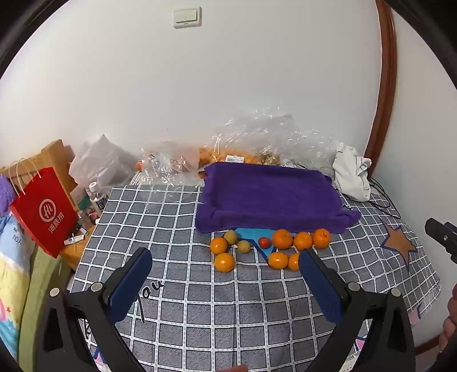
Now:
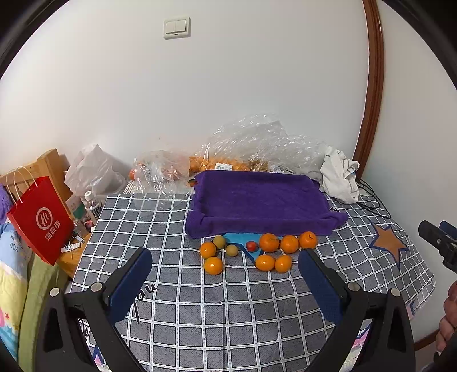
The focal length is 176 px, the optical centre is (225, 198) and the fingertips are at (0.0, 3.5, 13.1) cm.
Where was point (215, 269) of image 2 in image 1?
[226, 266]
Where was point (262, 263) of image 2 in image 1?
[275, 260]
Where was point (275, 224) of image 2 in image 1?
[289, 220]
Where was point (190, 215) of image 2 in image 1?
[199, 209]
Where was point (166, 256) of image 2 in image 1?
[174, 251]
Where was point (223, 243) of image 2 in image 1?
[234, 238]
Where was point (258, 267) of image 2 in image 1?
[271, 265]
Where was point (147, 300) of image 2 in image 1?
[153, 297]
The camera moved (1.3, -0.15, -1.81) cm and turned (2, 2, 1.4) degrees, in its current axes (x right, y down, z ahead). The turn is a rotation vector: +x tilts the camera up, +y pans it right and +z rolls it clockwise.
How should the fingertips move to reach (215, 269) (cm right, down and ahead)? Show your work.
Match in image 1: (226, 266)
Lens distortion: small
With the camera's turn undone = (226, 266) rotated by (-2, -2, -1.4) degrees = (222, 273)
Disparity in x = 222 − 215 = 7 px, too small to triangulate
Depth by eye ≈ 29.5 cm
Right of the camera ≈ -1.8 cm
Down from the camera ≈ 12.5 cm
Offset = (right, down, depth) − fingertips = (-1.8, 12.5, 29.5) − (0.0, 3.5, 13.1) = (-1.8, 9.0, 16.4) cm
Between the fingers? no
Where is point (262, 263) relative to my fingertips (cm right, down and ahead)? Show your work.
Match in image 1: (275, 260)
Lens distortion: small
With the camera's turn undone = (275, 260) rotated by (-2, -2, -1.4) degrees = (271, 265)
Disparity in x = 271 − 262 = 9 px, too small to triangulate
Depth by eye ≈ 30.4 cm
Right of the camera ≈ 6.9 cm
Down from the camera ≈ 11.9 cm
Offset = (right, down, depth) − fingertips = (6.9, 11.9, 30.4) − (0.0, 3.5, 13.1) = (6.9, 8.4, 17.3) cm
Between the fingers? no
